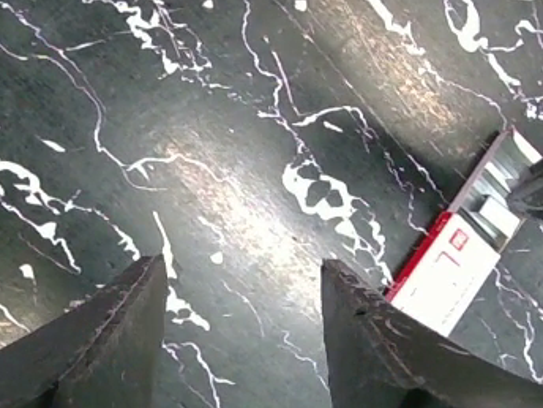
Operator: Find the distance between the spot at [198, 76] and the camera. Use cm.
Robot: 30.3 cm
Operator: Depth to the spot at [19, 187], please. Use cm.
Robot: 28.0 cm
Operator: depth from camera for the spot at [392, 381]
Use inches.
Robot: 3.2 in
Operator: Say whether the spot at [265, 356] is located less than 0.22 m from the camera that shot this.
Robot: No
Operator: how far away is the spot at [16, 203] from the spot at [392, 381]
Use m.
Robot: 0.241 m
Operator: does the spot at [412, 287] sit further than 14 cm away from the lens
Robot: Yes
